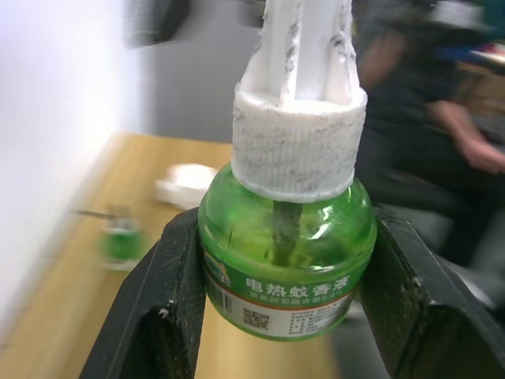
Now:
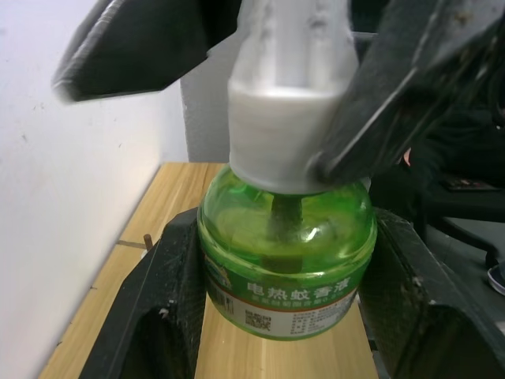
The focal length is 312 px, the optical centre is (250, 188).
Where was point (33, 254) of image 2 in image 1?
out of view
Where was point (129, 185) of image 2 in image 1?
[86, 152]
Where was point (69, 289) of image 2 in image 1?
[19, 255]
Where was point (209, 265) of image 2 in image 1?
on the gripper
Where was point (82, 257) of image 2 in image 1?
[34, 223]
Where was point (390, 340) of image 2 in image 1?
on the gripper
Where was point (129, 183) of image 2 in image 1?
[85, 150]
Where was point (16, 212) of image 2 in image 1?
out of view
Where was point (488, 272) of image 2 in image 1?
hidden
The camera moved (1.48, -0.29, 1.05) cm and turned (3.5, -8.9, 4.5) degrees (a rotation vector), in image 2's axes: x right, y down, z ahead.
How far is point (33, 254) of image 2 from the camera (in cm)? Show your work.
Same point in image 1: out of view, so can't triangulate
Estimated depth ≈ 26.1 cm
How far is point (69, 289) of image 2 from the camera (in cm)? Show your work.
Same point in image 1: (19, 255)
Lens distortion: small
Without the rotation = (19, 255) rotated by (-3.5, 8.9, -4.5) degrees = (90, 283)
Parallax in x = 90 − 69 = 21 px
Pixels from centre = 90 − 250 = -160 px
Depth = (focal length × move right − pixels from centre × move ahead) / parallax = (312 × 1.48 − (-160) × 1.05) / 21 = (461.76 − (-168)) / 21 = 629.76 / 21 = 30.0 cm
